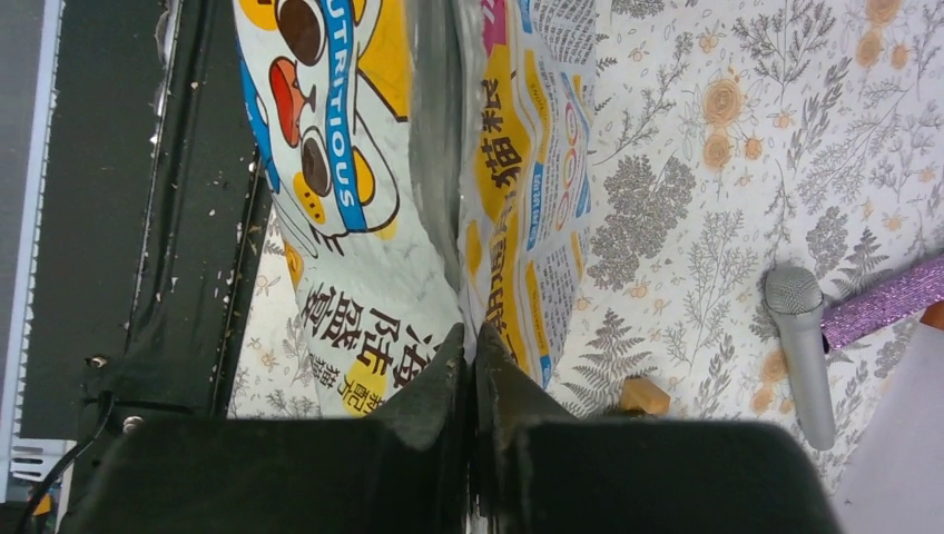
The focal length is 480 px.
Operator: If I wanted my jaws lined up with the grey microphone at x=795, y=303, how far would I slide sideways?
(a) left 29.8 cm (b) right 29.8 cm
Robot: b
Operator: How far in the gripper's pointing direction does the grey microphone lie beyond the fingertips?
(a) 5.0 cm (b) 18.2 cm (c) 2.6 cm (d) 9.5 cm
Robot: b
